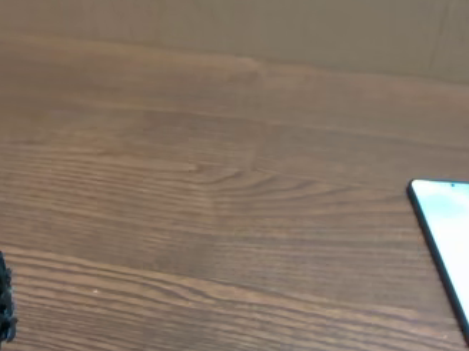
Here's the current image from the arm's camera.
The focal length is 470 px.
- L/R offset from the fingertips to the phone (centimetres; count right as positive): 17.9
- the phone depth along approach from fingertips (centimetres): 22.5
